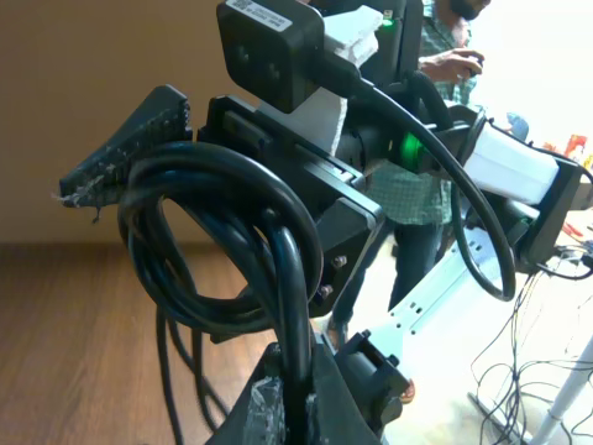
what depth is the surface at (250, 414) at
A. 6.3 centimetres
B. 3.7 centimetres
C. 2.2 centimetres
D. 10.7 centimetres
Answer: A
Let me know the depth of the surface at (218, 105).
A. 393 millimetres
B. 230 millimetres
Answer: B
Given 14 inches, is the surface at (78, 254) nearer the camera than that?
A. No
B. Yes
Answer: A
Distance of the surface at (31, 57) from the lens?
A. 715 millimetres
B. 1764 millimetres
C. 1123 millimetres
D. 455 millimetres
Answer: A
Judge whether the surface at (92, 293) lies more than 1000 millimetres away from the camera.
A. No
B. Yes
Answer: A
